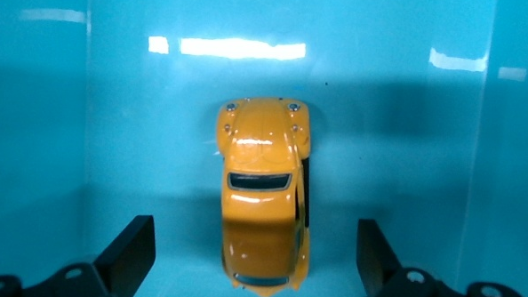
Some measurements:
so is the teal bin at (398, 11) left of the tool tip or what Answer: No
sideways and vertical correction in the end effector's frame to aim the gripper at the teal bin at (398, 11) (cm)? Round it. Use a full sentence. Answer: The in-plane displacement from the gripper axis to the teal bin at (398, 11) amounts to 7 cm to the right and 11 cm up.
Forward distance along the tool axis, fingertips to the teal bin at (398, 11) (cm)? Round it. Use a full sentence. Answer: In the pointing direction, the distance still to close between the jaws and the teal bin at (398, 11) is 3 cm.
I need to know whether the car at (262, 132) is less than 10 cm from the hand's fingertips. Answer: Yes
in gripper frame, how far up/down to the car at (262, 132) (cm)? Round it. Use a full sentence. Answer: The TCP, moving up or down in the end effector's frame to center on the car at (262, 132), needs to go 5 cm up.
